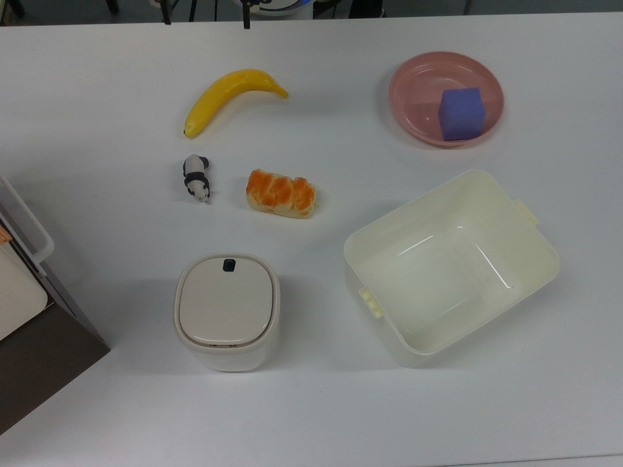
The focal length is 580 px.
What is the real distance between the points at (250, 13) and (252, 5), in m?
0.013
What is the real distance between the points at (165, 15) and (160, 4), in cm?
1.8
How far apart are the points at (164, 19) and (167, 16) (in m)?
0.006
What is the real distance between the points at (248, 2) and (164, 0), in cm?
9.6
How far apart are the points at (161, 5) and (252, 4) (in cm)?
10.2
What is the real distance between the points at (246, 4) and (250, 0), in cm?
0.7
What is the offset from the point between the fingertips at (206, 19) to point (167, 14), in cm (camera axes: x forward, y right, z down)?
-1.2, -4.2, -0.1
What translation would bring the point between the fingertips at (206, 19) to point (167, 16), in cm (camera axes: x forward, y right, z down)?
-1.2, -4.2, 0.1
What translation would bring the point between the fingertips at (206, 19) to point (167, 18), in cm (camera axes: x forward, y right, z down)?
-1.1, -4.2, 0.3
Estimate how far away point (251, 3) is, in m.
0.646
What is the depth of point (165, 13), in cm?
66.1
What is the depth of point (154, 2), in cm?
65.1
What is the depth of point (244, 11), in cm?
65.9
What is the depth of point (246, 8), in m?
0.654
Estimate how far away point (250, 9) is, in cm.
66.1
